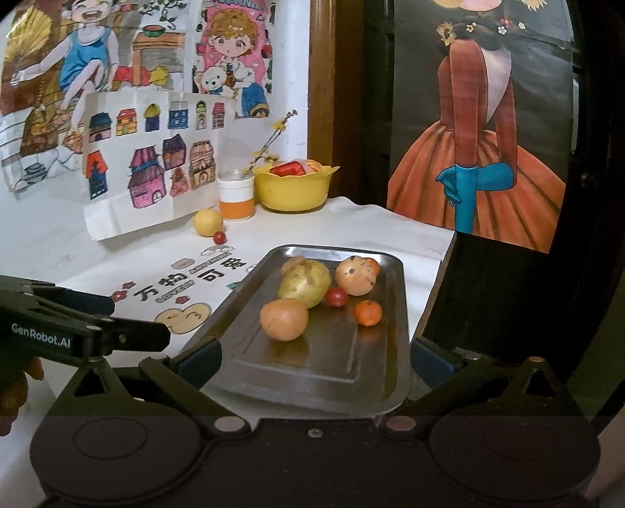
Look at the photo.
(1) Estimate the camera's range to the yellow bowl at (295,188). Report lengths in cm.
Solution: That's 62.6 cm.
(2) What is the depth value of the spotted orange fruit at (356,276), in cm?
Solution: The spotted orange fruit at (356,276) sits about 34.7 cm away.
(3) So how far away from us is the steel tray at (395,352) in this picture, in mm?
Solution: About 259 mm from the camera.
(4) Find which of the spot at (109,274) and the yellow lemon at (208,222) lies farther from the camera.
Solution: The yellow lemon at (208,222) is further away.
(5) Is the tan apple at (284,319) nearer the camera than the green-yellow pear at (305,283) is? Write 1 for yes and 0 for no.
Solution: 1
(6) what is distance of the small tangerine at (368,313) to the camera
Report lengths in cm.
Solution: About 30.1 cm from the camera.
